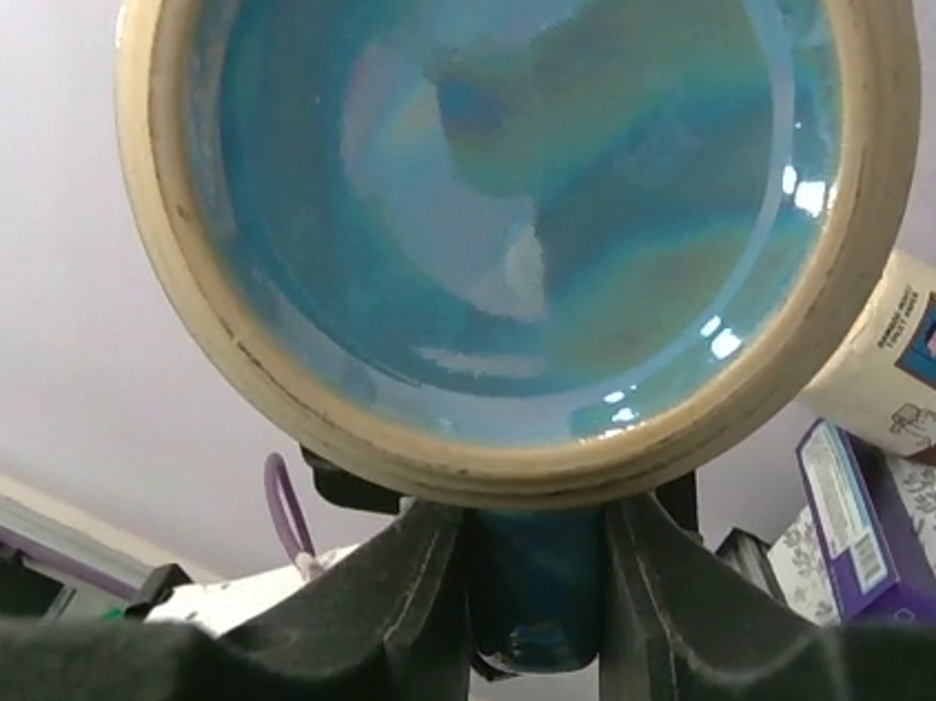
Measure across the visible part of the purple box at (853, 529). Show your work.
True size ≈ 6.2 cm
Endpoints: (819, 543), (906, 510)
Size in the image = √((906 - 819)² + (543 - 510)²) = 93 px
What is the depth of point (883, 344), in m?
0.525
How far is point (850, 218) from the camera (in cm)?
8.5
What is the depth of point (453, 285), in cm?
9.3
